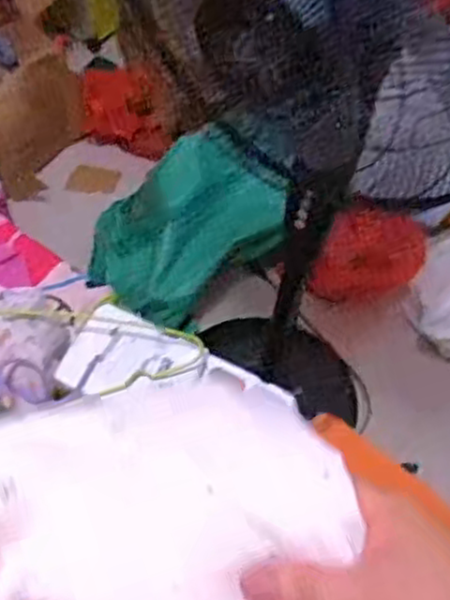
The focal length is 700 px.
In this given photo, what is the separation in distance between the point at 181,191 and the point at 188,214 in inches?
1.69

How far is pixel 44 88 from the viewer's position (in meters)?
1.523

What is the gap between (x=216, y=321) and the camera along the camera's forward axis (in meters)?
1.325

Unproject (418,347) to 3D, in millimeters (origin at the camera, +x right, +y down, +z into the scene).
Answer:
(372, 101, 1437)

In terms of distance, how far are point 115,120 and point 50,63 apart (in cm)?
17.1

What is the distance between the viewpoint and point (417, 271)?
1.379 meters

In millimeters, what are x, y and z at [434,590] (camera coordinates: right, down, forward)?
(83, 116, 276)

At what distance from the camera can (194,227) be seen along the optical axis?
1308 millimetres

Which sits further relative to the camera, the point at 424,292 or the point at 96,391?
the point at 424,292

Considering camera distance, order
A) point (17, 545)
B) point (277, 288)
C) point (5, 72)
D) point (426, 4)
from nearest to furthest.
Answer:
point (17, 545) → point (426, 4) → point (277, 288) → point (5, 72)

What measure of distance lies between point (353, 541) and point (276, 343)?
3.266 feet

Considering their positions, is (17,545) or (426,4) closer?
(17,545)

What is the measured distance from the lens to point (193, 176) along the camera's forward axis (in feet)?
4.275

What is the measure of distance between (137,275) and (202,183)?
20.6cm

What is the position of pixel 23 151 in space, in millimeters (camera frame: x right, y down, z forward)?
(-440, -315, 1551)

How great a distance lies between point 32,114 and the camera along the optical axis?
1535mm

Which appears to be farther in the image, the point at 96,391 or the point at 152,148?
the point at 152,148

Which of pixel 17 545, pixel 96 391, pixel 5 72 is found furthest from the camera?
pixel 5 72

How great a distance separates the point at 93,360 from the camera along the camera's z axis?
86.6 cm

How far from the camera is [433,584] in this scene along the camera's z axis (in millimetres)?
277

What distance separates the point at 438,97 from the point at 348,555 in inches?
23.84

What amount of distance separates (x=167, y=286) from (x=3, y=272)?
387mm

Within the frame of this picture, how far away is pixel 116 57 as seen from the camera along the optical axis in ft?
5.371
